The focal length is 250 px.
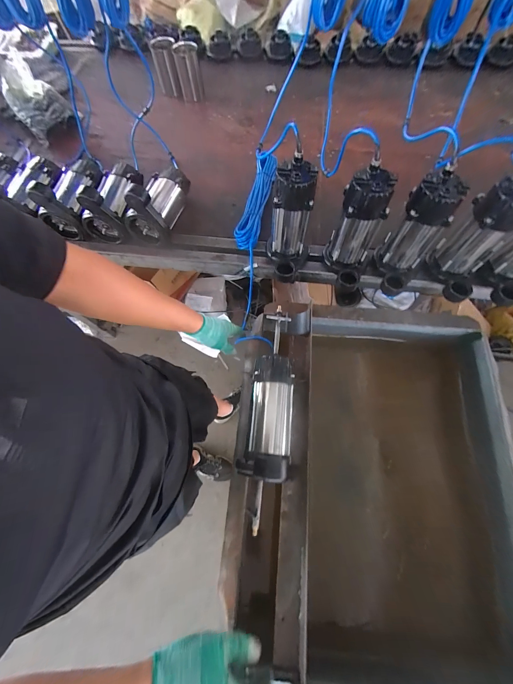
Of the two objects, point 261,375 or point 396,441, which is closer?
point 261,375

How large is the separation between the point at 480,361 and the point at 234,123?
110.2 centimetres

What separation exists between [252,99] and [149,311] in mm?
985

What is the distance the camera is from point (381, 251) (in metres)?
0.689

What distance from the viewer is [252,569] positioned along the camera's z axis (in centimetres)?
65.5

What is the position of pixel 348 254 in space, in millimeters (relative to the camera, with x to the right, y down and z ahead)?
(237, -224, 647)

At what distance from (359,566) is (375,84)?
5.049ft

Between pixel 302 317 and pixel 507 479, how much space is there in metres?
0.550

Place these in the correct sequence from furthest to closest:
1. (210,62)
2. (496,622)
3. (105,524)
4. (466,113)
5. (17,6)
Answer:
(210,62)
(466,113)
(17,6)
(496,622)
(105,524)

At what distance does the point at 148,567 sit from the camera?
43.96 inches

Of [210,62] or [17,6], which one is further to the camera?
[210,62]

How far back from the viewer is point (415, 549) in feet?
1.969

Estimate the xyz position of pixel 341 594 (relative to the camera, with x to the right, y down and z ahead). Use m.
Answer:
(0.196, 0.580, 0.580)

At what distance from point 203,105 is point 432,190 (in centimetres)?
92.7

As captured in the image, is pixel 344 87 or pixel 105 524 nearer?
pixel 105 524

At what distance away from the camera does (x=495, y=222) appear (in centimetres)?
50.3

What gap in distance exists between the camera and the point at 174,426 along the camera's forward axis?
438 millimetres

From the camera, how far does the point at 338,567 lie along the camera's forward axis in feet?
1.981

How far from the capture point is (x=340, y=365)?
2.716 feet

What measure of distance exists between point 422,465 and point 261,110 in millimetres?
1299

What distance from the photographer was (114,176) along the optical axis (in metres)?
0.734

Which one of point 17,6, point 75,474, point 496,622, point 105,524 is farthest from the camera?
point 17,6

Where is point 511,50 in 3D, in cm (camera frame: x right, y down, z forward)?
(93.4, -106.7, 92.3)
